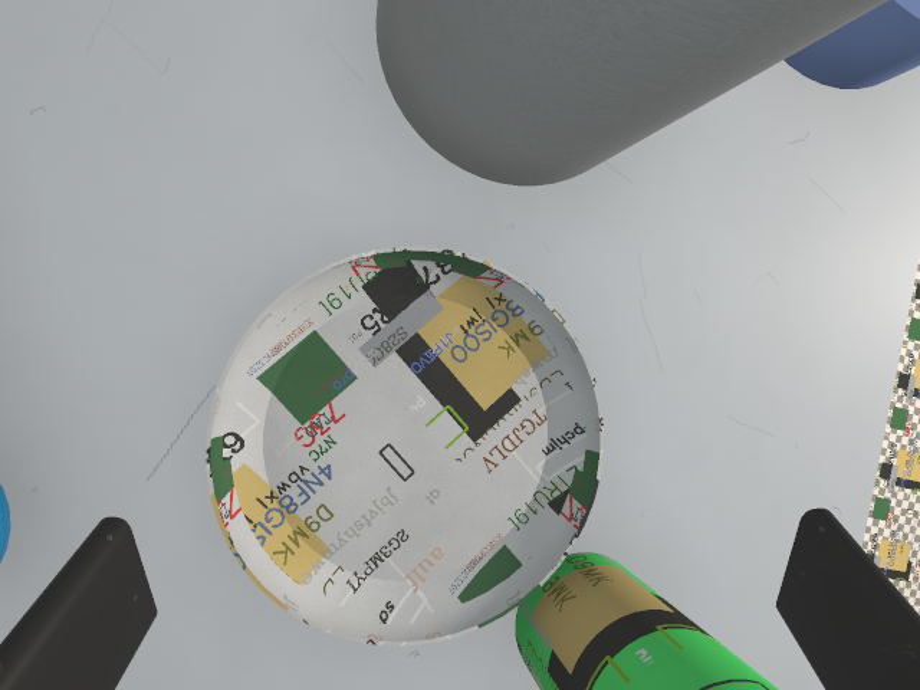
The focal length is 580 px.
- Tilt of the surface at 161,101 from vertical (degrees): 90 degrees
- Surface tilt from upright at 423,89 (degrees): 2 degrees
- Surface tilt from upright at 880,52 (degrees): 0 degrees
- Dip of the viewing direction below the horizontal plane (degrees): 78 degrees
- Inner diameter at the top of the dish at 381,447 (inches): 5 in
